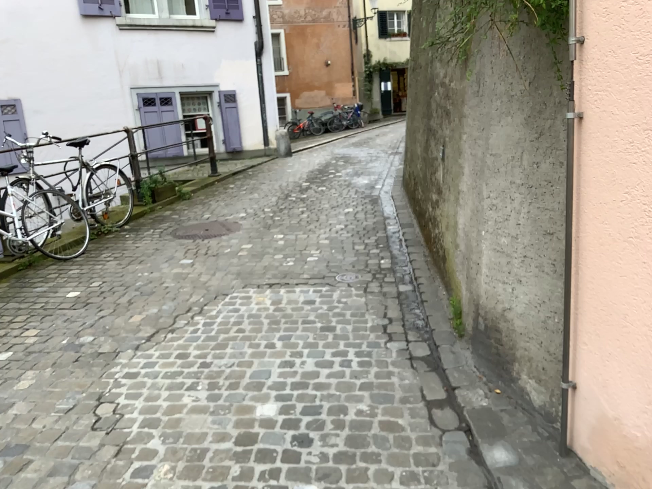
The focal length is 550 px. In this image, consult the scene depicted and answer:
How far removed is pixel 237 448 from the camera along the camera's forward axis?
220 centimetres

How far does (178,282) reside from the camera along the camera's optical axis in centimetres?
419

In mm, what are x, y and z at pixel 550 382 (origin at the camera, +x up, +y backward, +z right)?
(-524, -2086, 877)

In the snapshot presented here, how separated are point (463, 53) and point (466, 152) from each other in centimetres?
76

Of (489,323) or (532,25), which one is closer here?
(532,25)

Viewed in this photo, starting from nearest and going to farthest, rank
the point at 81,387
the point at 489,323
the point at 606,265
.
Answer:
the point at 606,265 → the point at 489,323 → the point at 81,387

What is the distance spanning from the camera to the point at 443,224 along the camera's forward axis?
11.7 feet

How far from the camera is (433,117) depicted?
400cm

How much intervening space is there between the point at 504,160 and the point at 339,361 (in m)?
1.30

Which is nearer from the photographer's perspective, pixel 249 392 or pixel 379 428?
pixel 379 428

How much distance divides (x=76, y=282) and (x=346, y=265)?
2.16 m

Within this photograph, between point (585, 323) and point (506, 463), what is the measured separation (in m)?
0.59

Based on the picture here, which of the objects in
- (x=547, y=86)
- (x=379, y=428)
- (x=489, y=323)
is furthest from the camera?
(x=489, y=323)

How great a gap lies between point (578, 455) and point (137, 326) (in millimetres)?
2567

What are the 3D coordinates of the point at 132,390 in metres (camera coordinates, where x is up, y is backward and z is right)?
(-0.71, -2.69, -0.92)

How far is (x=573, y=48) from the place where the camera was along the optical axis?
5.57ft

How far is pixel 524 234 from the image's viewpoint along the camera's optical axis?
219 centimetres

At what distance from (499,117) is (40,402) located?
8.19 ft

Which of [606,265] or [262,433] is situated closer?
[606,265]

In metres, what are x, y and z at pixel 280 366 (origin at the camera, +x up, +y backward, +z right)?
(-0.63, -2.84, -0.21)

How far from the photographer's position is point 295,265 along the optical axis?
443 centimetres

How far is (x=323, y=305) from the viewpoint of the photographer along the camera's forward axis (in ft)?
11.8

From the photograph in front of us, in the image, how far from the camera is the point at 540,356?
84.0 inches
